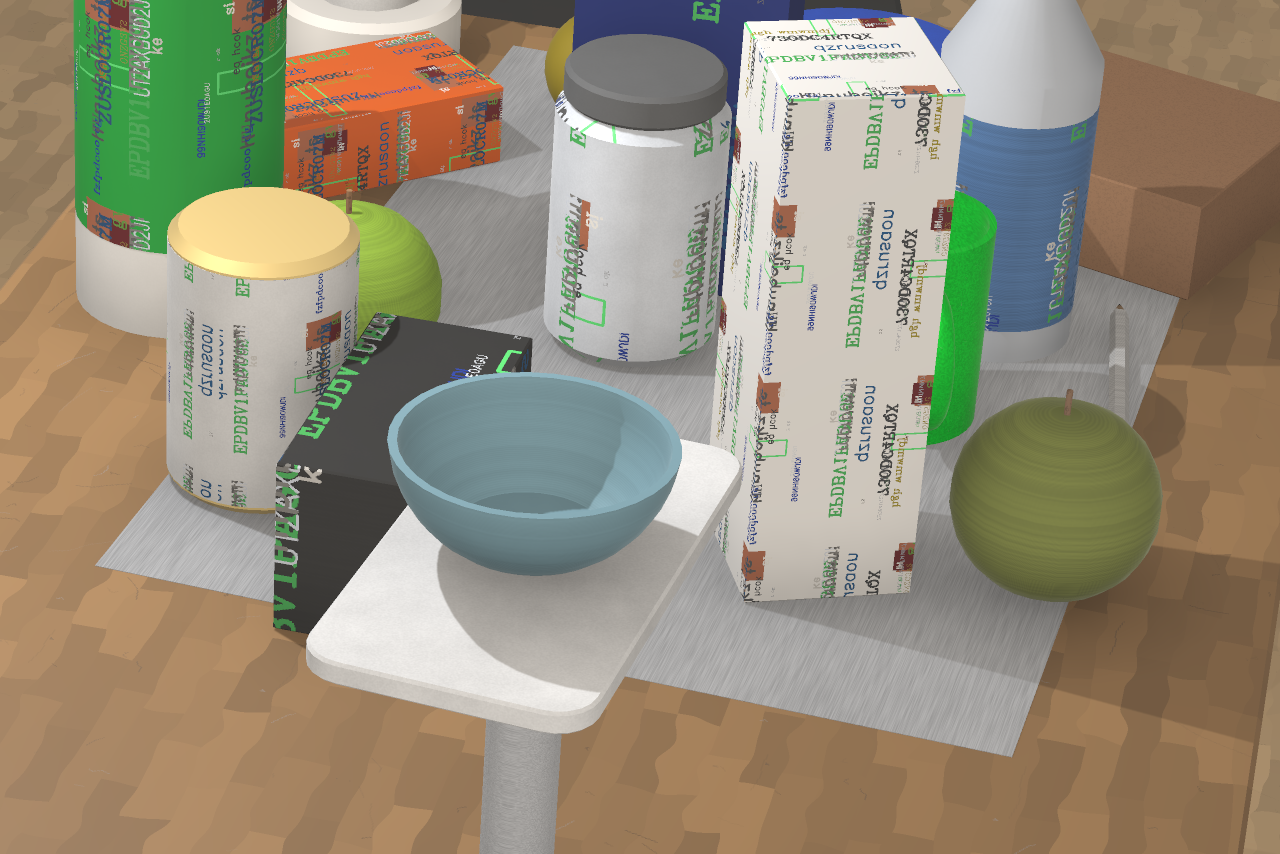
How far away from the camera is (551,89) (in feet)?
6.032

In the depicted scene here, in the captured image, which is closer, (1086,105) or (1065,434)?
(1065,434)

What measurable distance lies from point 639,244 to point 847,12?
0.997 feet

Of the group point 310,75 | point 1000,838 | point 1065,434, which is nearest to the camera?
point 1000,838

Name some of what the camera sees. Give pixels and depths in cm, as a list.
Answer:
- box [833,302]: 143.2 cm
- bowl [533,469]: 125.3 cm

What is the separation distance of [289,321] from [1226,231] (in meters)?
0.482

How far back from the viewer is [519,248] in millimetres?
1740

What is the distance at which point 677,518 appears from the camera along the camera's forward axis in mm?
1249

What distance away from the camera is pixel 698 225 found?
162.1cm

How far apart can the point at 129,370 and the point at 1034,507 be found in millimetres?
397

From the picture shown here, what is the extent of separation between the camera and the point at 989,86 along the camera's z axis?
1.615 meters

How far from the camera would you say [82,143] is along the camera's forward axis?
1.627 metres

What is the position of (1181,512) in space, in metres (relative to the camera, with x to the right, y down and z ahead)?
(0.218, 0.034, 1.572)

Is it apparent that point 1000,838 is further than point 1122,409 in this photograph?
No

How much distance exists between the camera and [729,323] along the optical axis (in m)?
1.491

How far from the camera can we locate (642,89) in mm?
1594

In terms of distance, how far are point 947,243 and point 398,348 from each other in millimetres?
221

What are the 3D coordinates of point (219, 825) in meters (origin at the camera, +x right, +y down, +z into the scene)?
(-0.145, 0.137, 1.344)
